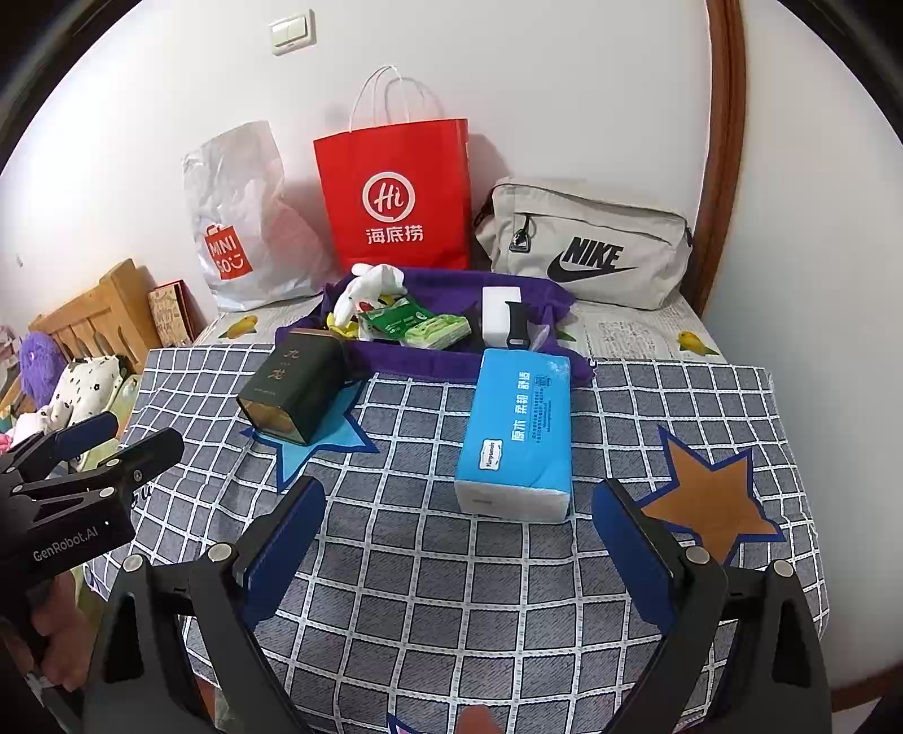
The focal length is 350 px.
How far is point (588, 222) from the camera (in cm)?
46.4
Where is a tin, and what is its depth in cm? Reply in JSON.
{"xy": [294, 384], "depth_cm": 32.2}
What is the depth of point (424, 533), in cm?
26.8
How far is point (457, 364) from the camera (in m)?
0.382
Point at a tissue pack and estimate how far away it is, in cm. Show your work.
Position in the image: (520, 429)
Edges: (466, 428), (571, 442)
Size in pixels = sqrt((571 - 466)**2 + (442 - 428)**2) = 106 px
Real size ~ 8.6 cm
Distance = focal length * real size / size in pixels = 350 * 8.6 / 106 = 28.4 cm
